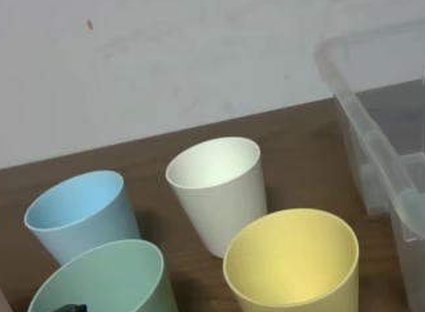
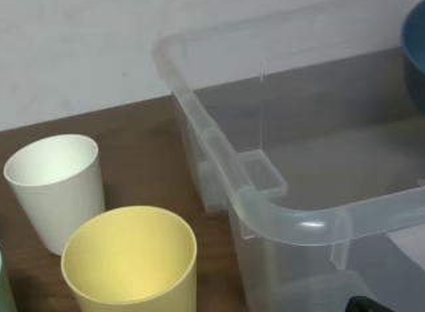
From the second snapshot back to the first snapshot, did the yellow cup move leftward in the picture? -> No
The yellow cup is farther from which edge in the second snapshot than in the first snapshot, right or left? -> Right
